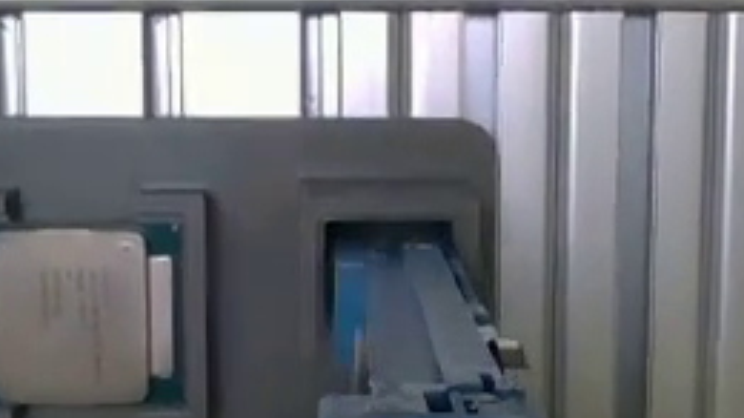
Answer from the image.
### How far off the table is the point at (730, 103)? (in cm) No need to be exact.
0 centimeters.

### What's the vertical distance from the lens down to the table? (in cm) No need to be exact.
29 centimeters.

